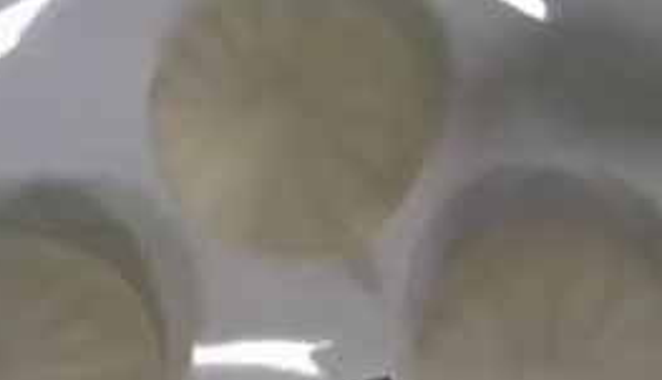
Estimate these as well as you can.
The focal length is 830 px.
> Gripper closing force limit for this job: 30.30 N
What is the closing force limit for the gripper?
30.30 N
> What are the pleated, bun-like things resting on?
They are resting on a shiny, pale grey or white surface.
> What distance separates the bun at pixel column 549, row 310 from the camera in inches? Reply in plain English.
Maybe 10.1 inches.
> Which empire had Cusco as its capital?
The Inca Empire
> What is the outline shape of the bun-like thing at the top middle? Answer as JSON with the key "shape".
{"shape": "round"}
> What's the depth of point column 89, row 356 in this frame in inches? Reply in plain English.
10.8 inches.
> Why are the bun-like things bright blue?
They aren't blue; they are a dull beige or yellowish colour.
